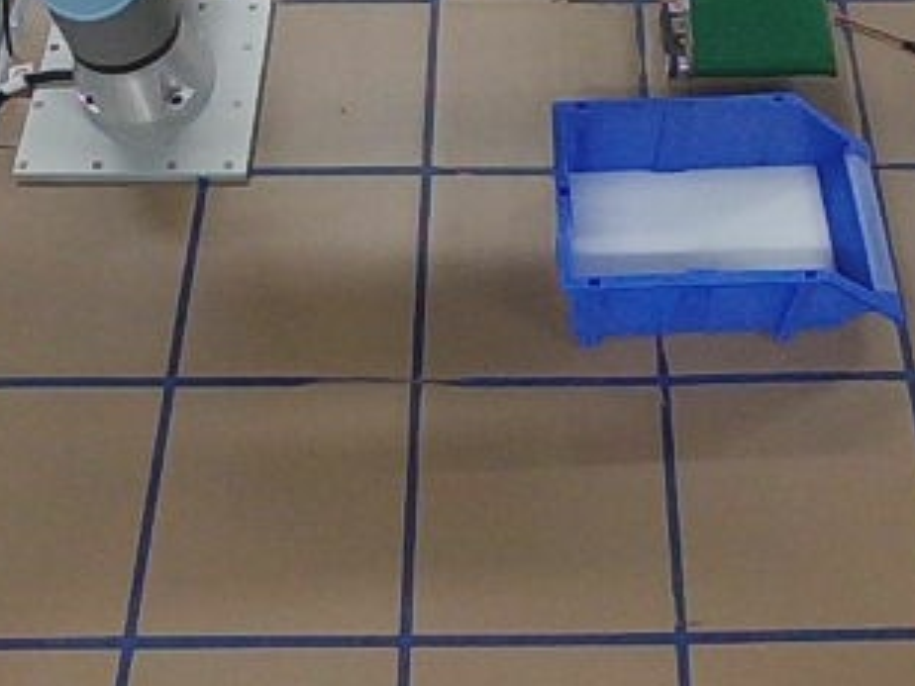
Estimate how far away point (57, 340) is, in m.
1.087
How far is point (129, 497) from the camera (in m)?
1.007
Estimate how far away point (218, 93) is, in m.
1.217
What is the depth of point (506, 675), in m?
0.933
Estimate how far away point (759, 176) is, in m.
1.140
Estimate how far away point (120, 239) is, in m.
1.146
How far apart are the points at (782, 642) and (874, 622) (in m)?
0.083
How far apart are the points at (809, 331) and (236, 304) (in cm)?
57.5
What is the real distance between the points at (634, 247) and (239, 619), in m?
0.503
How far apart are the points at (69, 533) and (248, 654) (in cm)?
20.3
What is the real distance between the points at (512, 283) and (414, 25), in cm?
35.6
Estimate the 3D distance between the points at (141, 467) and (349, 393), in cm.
20.2
